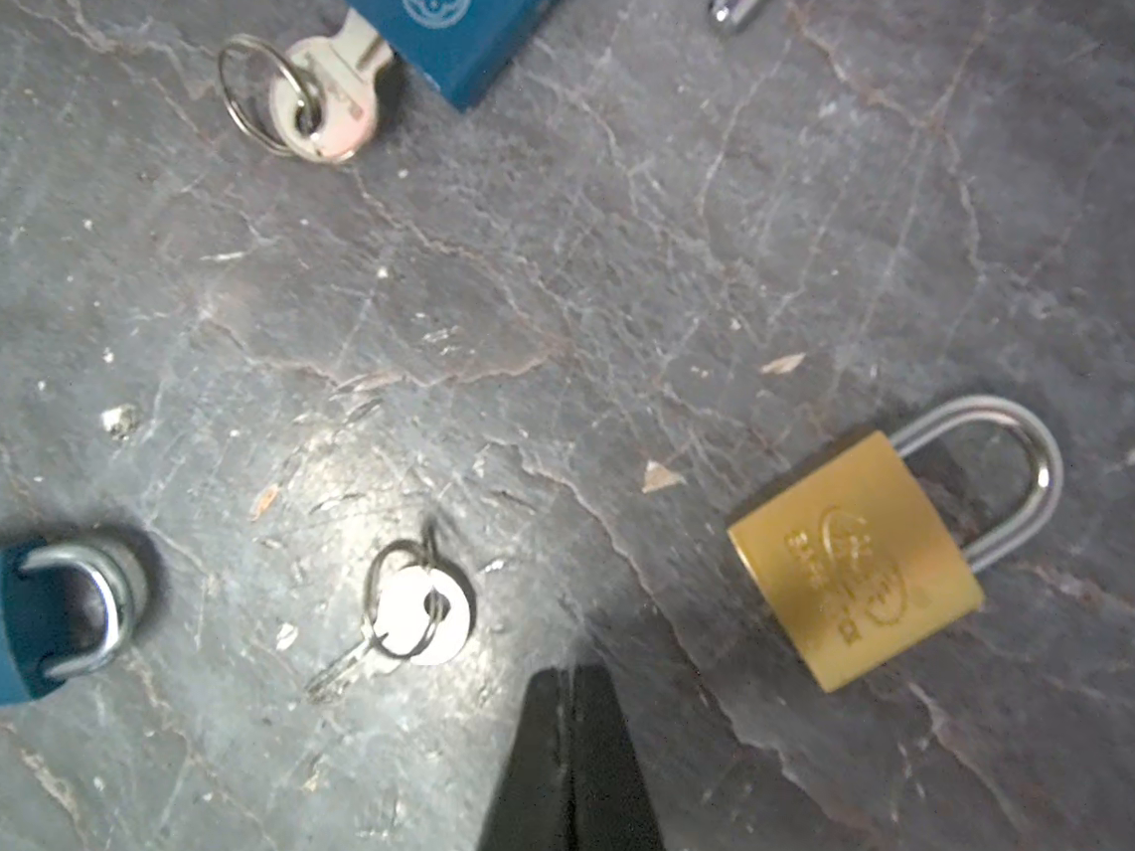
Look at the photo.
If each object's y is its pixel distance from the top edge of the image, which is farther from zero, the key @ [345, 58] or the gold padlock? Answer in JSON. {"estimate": "the gold padlock"}
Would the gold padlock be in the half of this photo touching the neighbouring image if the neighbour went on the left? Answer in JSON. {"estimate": "no"}
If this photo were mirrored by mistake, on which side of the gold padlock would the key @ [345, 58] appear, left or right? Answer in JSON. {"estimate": "right"}
